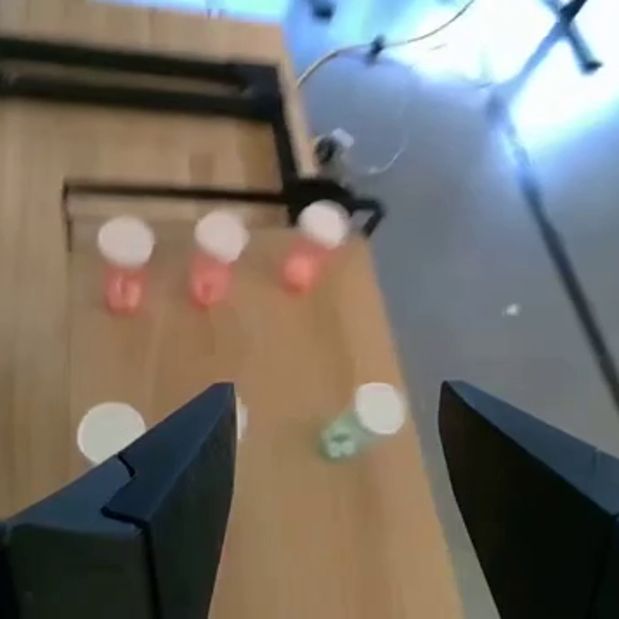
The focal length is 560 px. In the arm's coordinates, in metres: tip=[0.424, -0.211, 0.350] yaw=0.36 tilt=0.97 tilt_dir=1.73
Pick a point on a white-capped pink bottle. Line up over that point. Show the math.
White-capped pink bottle: at (323, 219)
Going straight down, the gripper lands at: (164, 600)
Gap right in the image ~ 0.045 m
Gap up in the image ~ 0.173 m
Image right, in the arm's axes = (cos(yaw), sin(yaw)) = (cos(0.36), sin(0.36)) = (0.936, 0.352)
Image up, in the arm's axes = (-sin(yaw), cos(yaw)) = (-0.352, 0.936)
Move = gap right * image right + gap up * image up = 0.045 * (0.936, 0.352) + 0.173 * (-0.352, 0.936) = (-0.019, 0.178) m
Target = tip + move = (0.424, -0.211) + (-0.019, 0.178) = (0.405, -0.033) m
Distance to move = sqrt((-0.019)**2 + 0.178**2) = 0.179 m
Already lined up (within 0.02 m)? 0.179 >= 0.02, so no
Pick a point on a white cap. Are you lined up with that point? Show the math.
White cap: at (127, 238)
Going straight down, the gripper lands at: (164, 600)
Gap right in the image ~ -0.057 m
Gap up in the image ~ 0.136 m
Image right, in the arm's axes = (cos(yaw), sin(yaw)) = (cos(0.36), sin(0.36)) = (0.936, 0.352)
Image up, in the arm's axes = (-sin(yaw), cos(yaw)) = (-0.352, 0.936)
Move = gap right * image right + gap up * image up = -0.057 * (0.936, 0.352) + 0.136 * (-0.352, 0.936) = (-0.101, 0.107) m
Target = tip + move = (0.424, -0.211) + (-0.101, 0.107) = (0.323, -0.104) m
Distance to move = sqrt((-0.101)**2 + 0.107**2) = 0.147 m
Lined up (within 0.02 m)? 0.147 >= 0.02, so no
